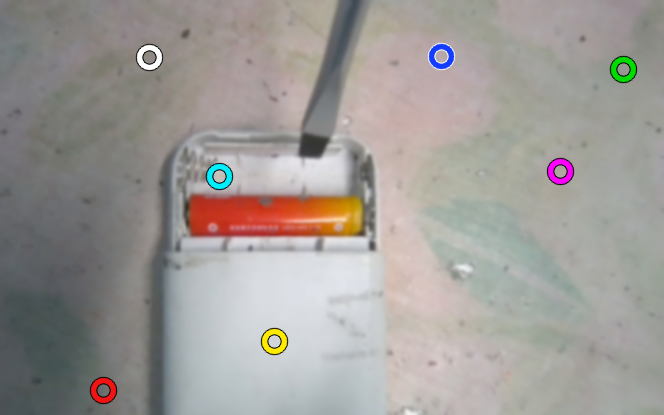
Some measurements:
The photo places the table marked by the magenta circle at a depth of 12cm.
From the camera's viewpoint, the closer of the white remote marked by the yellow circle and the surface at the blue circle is the white remote marked by the yellow circle.
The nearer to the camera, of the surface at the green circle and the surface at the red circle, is the surface at the red circle.
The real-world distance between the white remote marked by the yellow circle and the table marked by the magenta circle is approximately 9cm.
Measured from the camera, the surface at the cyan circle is 10cm away.
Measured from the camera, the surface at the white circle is 10cm away.
